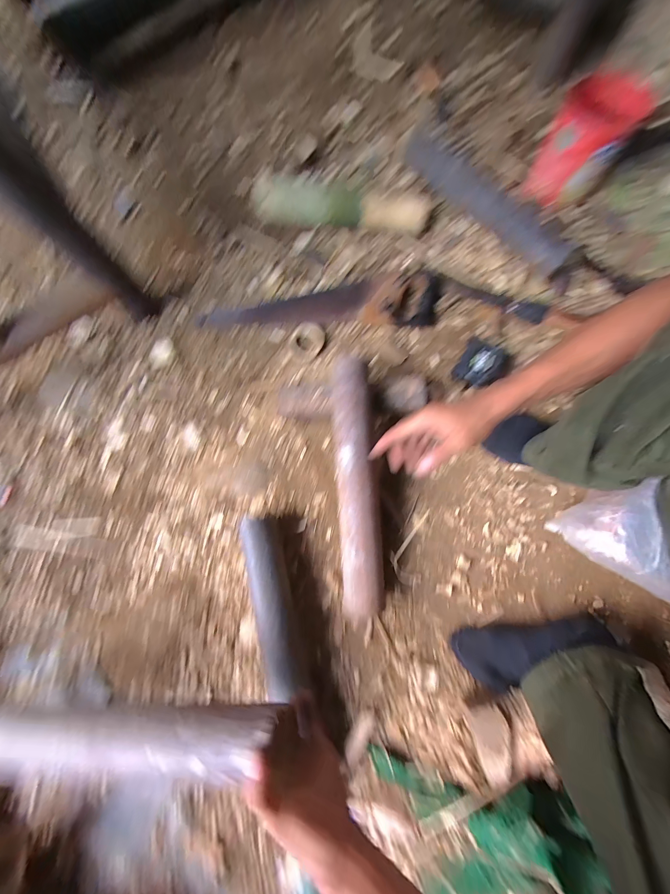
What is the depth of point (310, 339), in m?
0.60
